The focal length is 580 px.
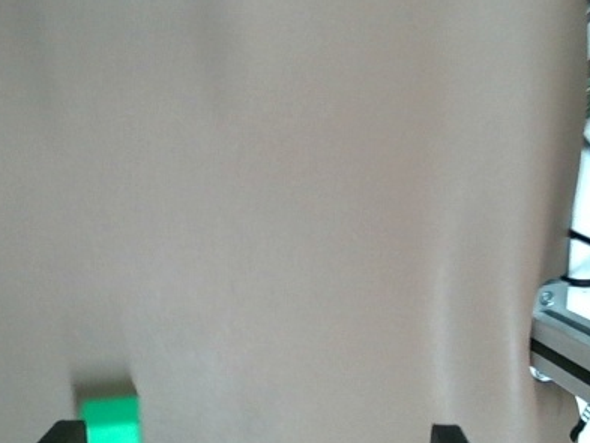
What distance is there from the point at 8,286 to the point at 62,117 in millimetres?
109

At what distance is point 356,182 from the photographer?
403mm

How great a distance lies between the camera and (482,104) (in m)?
0.417

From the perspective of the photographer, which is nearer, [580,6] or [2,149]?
[2,149]

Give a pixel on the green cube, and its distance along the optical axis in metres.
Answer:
(110, 431), 0.374 metres

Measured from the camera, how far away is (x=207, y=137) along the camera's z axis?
370mm

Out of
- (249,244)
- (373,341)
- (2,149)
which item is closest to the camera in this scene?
(2,149)

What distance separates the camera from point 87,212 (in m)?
0.358

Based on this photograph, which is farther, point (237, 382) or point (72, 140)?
point (237, 382)

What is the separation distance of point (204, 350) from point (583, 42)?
355 millimetres

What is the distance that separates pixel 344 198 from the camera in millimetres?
403

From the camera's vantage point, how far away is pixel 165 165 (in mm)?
366

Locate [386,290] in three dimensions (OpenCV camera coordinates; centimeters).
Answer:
(6.7, 5.1, 42.5)

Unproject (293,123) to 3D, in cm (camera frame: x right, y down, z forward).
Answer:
(-0.1, -6.4, 38.4)

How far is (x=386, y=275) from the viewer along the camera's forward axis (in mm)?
423

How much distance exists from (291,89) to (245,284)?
0.437 feet

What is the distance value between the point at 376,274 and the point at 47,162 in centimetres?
23.1

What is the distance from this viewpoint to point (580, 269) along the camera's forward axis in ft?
1.596
